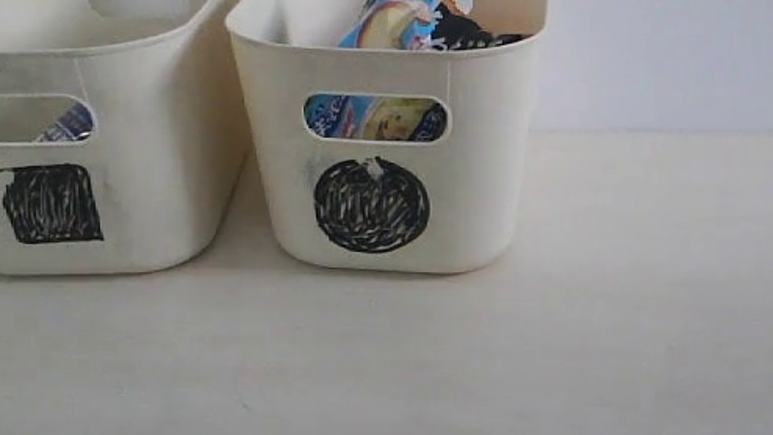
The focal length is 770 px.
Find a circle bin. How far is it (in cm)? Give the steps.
Location: (456, 185)
Edges: (249, 116), (529, 116)
Span in the image = 529 - 249 = 280 px
Real span ~ 15.8 cm
Distance from the camera = focal length * real span / span in the image = 770 * 15.8 / 280 = 43.5 cm
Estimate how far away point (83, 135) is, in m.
0.422
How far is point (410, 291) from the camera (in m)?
0.463
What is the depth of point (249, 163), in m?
0.588
